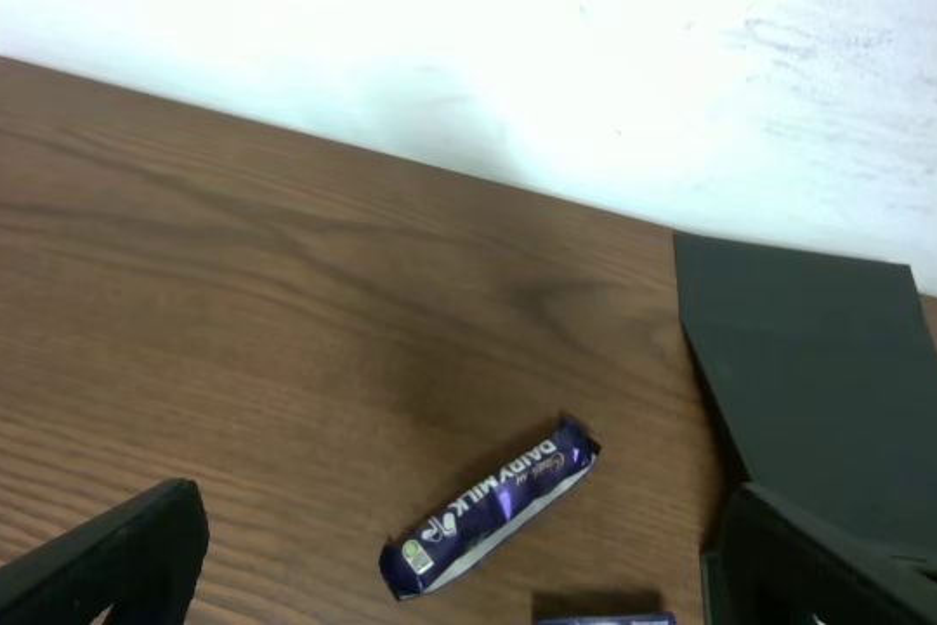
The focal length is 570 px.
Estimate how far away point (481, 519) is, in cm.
31.9
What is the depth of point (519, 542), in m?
0.338
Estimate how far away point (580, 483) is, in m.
0.358
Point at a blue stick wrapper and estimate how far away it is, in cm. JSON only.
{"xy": [460, 535], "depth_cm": 31.3}
